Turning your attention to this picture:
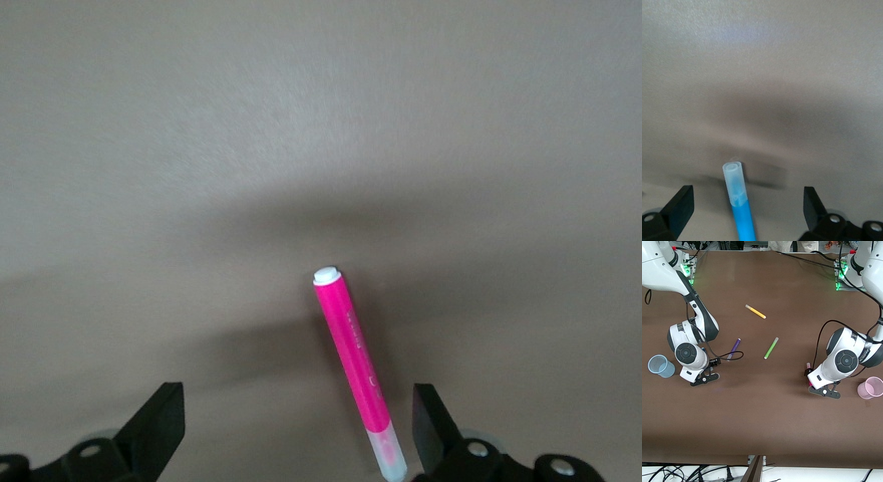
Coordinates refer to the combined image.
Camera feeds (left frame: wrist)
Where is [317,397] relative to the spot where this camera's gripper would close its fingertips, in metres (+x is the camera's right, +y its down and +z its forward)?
(0.006, 0.027, 0.063)

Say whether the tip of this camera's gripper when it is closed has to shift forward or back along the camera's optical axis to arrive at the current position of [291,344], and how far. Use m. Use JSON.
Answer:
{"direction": "forward", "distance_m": 0.056}

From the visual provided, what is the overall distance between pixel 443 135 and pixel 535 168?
0.172 feet

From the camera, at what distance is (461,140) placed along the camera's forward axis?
198 mm

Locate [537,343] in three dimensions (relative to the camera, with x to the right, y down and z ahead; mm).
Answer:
(124, 57, 225)

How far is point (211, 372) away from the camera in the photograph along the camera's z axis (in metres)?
0.222

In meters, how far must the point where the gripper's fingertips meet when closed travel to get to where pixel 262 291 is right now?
0.065

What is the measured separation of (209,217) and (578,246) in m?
0.201

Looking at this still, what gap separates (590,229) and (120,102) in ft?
0.834

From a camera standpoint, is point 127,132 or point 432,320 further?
point 432,320

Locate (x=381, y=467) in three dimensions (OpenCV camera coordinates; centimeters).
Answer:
(3.5, 13.6, 23.7)

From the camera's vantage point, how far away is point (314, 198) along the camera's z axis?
203 millimetres

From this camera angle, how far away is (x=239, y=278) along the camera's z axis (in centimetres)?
21.1

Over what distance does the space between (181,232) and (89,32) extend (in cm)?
10.3

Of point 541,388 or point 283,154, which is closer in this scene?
point 283,154

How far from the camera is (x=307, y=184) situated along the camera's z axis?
0.201m

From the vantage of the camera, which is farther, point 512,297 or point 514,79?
point 512,297

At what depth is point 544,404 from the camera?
0.766ft

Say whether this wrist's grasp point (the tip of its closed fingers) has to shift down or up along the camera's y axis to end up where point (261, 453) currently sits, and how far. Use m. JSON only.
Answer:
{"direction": "down", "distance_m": 0.064}

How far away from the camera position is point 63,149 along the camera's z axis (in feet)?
0.634

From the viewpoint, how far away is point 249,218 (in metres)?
0.204

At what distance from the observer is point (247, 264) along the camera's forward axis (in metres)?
0.209

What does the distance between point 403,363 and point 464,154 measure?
12.1 centimetres

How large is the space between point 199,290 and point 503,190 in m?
0.171

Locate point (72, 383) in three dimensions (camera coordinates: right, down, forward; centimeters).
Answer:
(-14.4, 7.9, 22.1)
